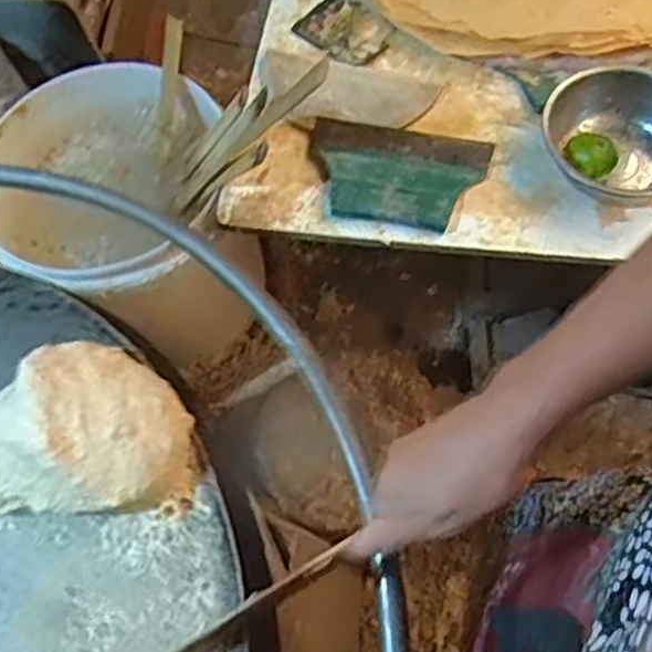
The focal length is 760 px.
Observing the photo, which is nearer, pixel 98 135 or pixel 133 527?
pixel 133 527

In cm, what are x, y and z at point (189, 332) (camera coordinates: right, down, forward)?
(-18.4, 0.5, 108.5)

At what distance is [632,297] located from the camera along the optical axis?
1.306ft

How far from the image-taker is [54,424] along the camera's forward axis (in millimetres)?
493

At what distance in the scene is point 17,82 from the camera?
989mm

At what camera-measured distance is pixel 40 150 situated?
970 mm

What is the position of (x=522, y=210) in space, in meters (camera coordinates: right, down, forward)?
(0.209, -0.123, 0.785)

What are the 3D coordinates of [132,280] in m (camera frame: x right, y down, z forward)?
(-0.203, -0.052, 0.842)

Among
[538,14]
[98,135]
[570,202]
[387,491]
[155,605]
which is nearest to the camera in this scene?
[387,491]

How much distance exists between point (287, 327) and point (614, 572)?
0.355m

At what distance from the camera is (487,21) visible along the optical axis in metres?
0.871

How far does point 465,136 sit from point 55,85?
484mm

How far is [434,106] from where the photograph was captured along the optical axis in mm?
842

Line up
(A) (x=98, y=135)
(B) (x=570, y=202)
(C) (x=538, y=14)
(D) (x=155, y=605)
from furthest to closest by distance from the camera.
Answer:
(A) (x=98, y=135)
(C) (x=538, y=14)
(B) (x=570, y=202)
(D) (x=155, y=605)

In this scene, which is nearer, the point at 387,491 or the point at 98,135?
the point at 387,491

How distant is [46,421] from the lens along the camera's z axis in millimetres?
493

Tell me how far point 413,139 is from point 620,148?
9.17 inches

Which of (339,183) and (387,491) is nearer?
(387,491)

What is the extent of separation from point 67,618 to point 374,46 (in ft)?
2.203

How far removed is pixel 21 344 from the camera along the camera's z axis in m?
0.588

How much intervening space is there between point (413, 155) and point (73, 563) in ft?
1.690

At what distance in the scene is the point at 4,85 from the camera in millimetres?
985

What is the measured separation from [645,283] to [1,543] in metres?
0.432
